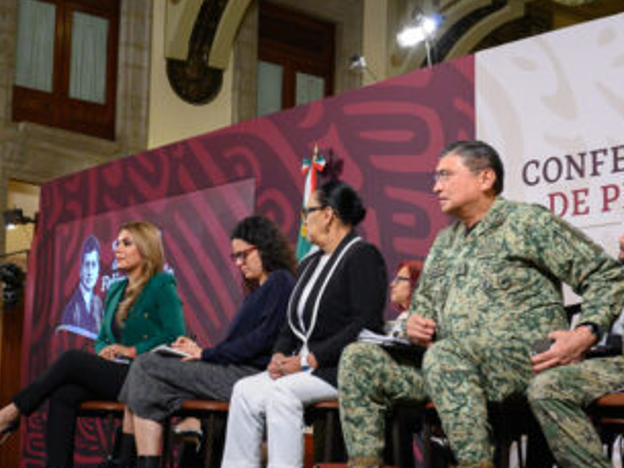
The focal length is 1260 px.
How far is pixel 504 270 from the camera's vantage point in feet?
10.1

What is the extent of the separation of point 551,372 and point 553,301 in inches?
13.0

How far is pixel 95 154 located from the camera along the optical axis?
10382mm

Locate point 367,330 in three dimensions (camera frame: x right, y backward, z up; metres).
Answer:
(0.16, -3.66, -0.28)

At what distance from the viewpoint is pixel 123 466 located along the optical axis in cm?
472

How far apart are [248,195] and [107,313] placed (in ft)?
8.06

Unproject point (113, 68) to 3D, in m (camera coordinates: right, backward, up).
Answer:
(-1.69, -10.74, 1.41)

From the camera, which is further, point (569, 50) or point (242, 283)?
point (242, 283)

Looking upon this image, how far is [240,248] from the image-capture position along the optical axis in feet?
14.9

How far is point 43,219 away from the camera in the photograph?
31.3 ft

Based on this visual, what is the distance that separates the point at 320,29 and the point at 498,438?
30.3 ft

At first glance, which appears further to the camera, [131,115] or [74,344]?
[131,115]

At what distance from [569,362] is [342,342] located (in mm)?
935

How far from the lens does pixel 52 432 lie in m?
4.77

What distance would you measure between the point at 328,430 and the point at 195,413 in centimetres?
68

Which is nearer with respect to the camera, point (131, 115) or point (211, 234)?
point (211, 234)

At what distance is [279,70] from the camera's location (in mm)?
11688

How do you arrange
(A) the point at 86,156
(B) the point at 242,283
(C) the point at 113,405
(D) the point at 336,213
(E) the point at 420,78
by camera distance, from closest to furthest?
(D) the point at 336,213 < (C) the point at 113,405 < (E) the point at 420,78 < (B) the point at 242,283 < (A) the point at 86,156

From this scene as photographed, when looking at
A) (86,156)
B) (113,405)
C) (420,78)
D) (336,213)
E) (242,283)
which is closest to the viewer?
(336,213)

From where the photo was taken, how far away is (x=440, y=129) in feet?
19.8

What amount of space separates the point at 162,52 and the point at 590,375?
854 cm

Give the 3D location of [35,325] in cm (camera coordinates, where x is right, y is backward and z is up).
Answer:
(-203, -926, -68)

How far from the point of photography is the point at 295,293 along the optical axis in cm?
382
